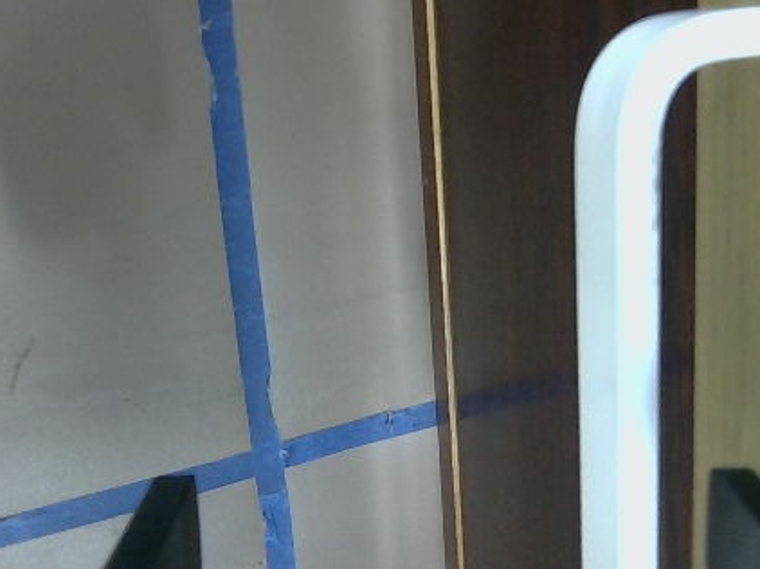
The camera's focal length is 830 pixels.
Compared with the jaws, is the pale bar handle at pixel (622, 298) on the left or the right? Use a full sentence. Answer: To line up with the pale bar handle at pixel (622, 298), the gripper must shift right.
